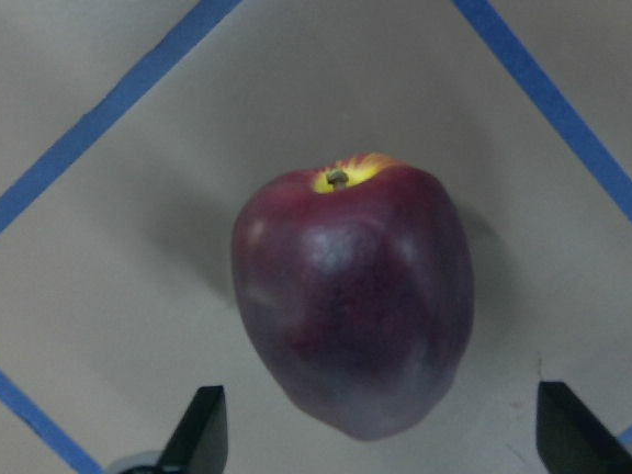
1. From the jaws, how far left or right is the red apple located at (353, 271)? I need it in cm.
0.8 centimeters to the left.
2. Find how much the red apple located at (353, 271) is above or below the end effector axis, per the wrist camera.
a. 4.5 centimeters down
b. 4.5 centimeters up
b
